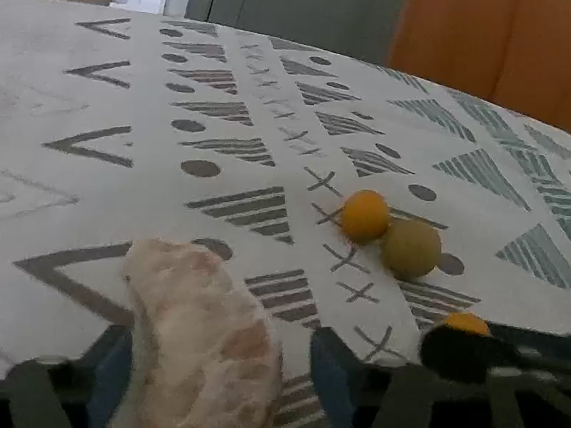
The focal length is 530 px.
<question>A hand reaching in from which edge of the photo is less likely to knock the brownish-green round fruit at pixel column 412, row 247, right or left?
1: right 2: left</question>
<answer>2: left</answer>
<question>Pulling the brownish-green round fruit at pixel column 412, row 247 toward the side edge of the photo it's farthest from: right or left?
1: left 2: right</question>
<answer>1: left</answer>
